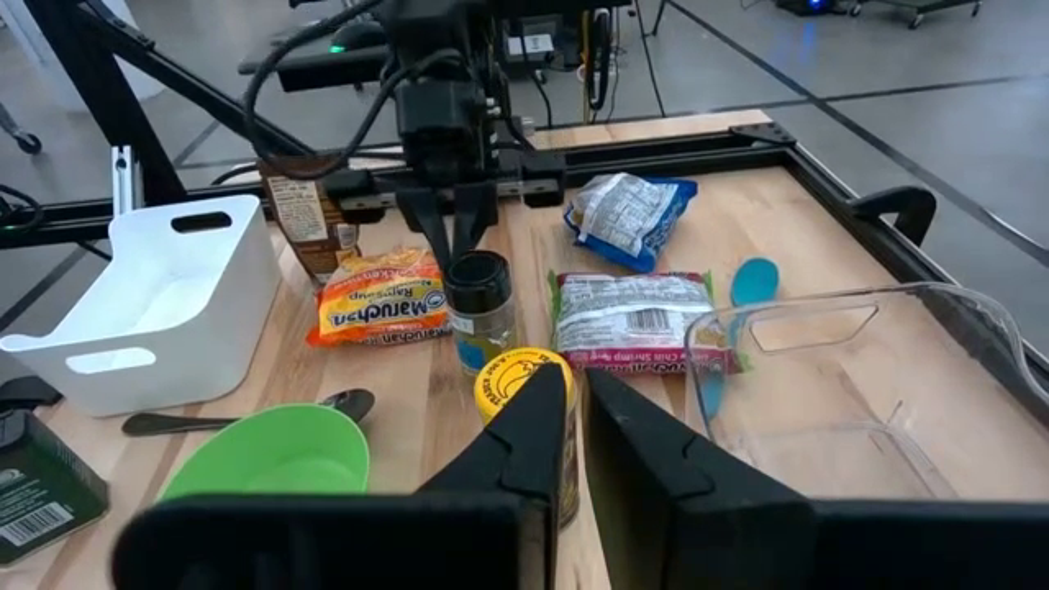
estimated width of the blue-white packet @ (625,210) ... 4 inches
direct distance the dark lid @ (479,289)–the orange ramen packet @ (381,300) ... 6 inches
depth to the yellow-lidded jar @ (512,367) ... 11 inches
distance the yellow-lidded jar @ (512,367) to the blue-white packet @ (625,210) ... 11 inches
